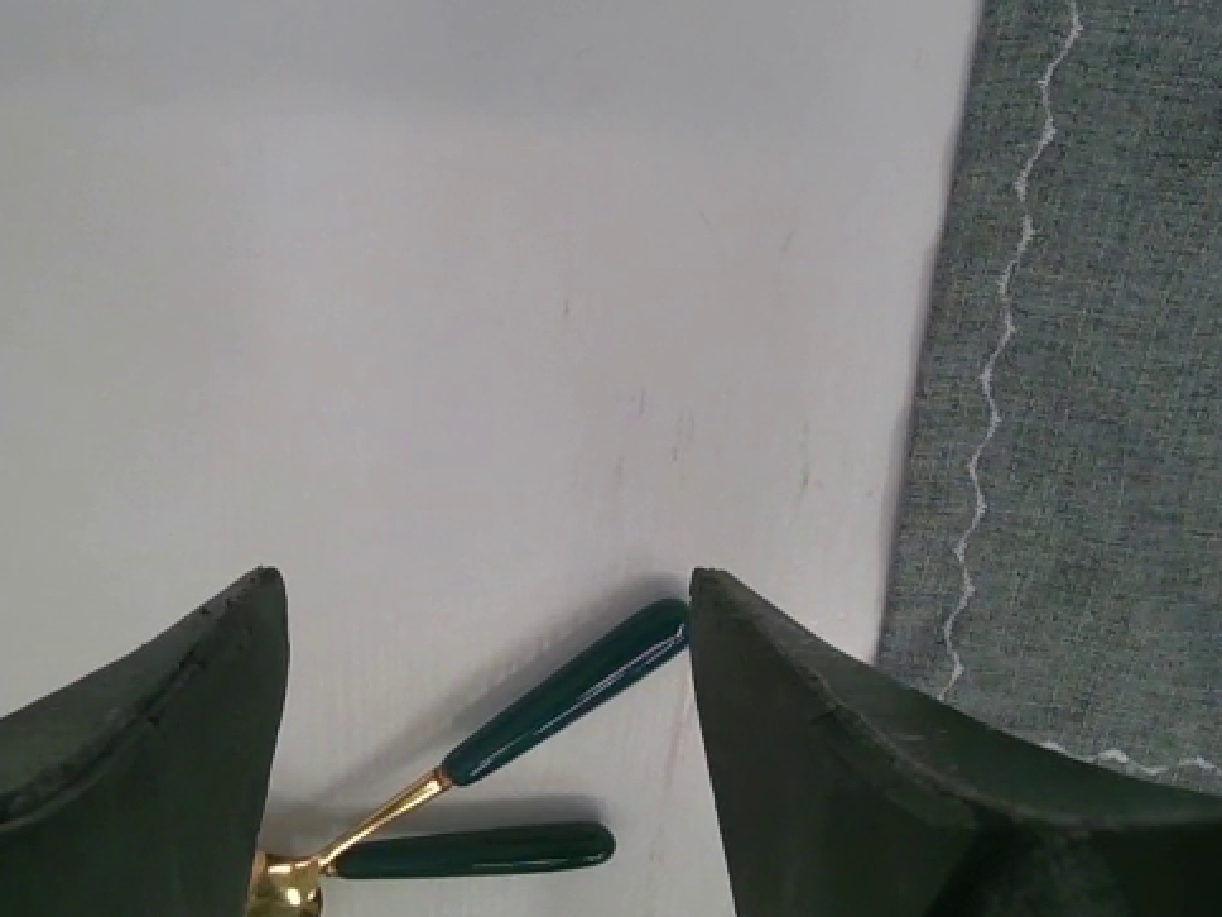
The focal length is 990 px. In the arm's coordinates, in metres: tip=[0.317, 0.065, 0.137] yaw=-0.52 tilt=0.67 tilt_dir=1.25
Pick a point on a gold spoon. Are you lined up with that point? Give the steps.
Gold spoon: pixel (281, 900)
Where the gripper would land if lowered straight down: (561, 442)
Error right in the image ≈ -0.086 m
Error up in the image ≈ -0.147 m
Image right, in the arm's axes = (cos(yaw), sin(yaw)) = (cos(-0.52), sin(-0.52)) = (0.868, -0.497)
Image up, in the arm's axes = (-sin(yaw), cos(yaw)) = (0.497, 0.868)
Move = error right × image right + error up × image up = -0.086 × (0.868, -0.497) + (-0.147) × (0.497, 0.868) = (-0.148, -0.085) m
Target = tip + move = (0.317, 0.065) + (-0.148, -0.085) = (0.169, -0.020) m
Length of the move = √((-0.148)² + (-0.085)²) = 0.171 m
Lined up (within 0.02 m)? 0.171 ≥ 0.02, so no
